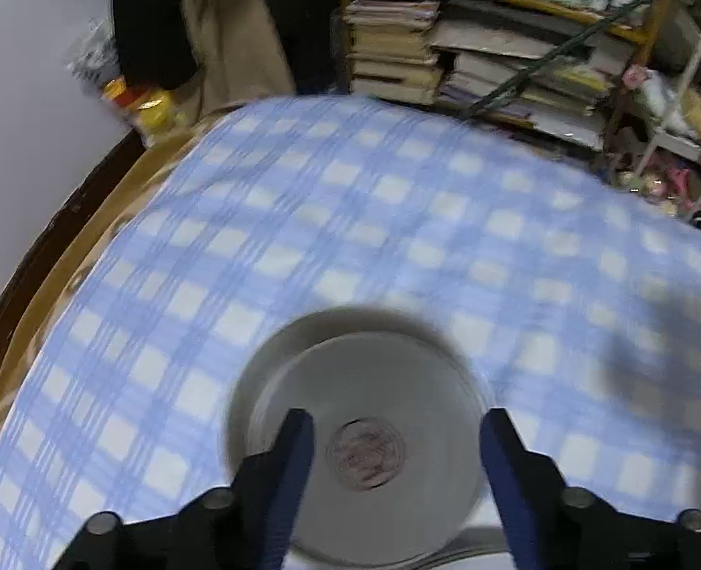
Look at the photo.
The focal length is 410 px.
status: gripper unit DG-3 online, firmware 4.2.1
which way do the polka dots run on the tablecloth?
No polka dots, it's checked
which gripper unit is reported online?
DG-3
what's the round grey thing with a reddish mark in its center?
A shallow round dish
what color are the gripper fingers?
The gripper fingers are black.
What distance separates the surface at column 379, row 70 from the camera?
Roughly 35.9 in.
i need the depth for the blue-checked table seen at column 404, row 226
Roughly 12.9 in.
